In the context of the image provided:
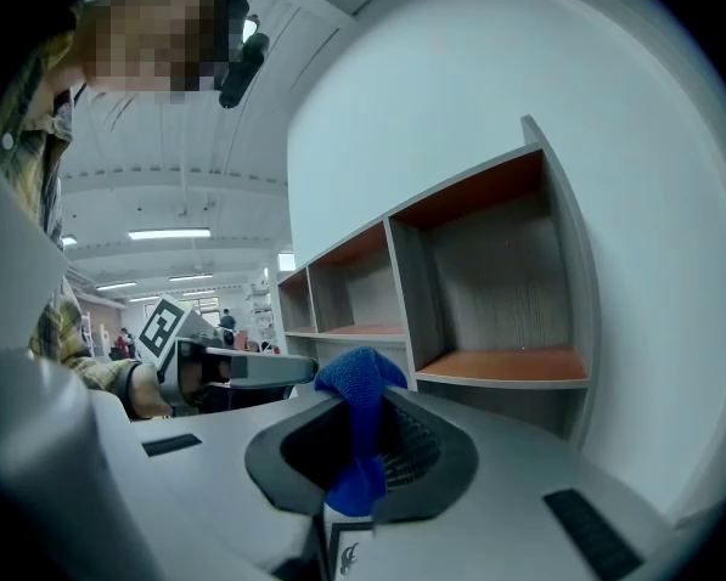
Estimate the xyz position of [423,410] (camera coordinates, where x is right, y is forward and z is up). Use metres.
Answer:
(0.027, 0.070, -0.053)

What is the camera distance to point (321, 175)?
70.3 centimetres

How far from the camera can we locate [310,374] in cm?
15.6

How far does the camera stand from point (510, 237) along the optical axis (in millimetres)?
270

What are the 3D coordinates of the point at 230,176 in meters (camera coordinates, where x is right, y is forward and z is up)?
(-1.670, 1.804, 1.430)

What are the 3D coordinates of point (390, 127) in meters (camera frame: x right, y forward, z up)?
(0.079, 0.430, 0.481)

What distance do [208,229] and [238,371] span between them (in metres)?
3.12

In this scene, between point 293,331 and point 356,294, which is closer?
point 356,294

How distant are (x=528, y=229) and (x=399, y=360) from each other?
420 mm

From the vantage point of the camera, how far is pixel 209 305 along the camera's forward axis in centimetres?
367.1

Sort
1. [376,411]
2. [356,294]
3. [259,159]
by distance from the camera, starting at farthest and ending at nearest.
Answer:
1. [259,159]
2. [356,294]
3. [376,411]

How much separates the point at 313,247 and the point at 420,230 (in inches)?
20.97

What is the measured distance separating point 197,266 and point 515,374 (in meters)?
4.79

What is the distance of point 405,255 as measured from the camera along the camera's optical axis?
314 mm

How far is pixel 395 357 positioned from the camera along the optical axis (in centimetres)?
48.0

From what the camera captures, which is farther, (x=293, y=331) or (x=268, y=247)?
(x=268, y=247)

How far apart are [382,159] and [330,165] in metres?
0.29

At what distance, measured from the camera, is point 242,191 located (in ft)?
6.42

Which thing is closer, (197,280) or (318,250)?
(318,250)

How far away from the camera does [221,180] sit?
1.74 m

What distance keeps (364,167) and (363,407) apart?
2.067 ft

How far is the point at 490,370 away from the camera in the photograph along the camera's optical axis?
8.99 inches

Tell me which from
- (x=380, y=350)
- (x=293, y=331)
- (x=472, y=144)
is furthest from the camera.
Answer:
(x=293, y=331)
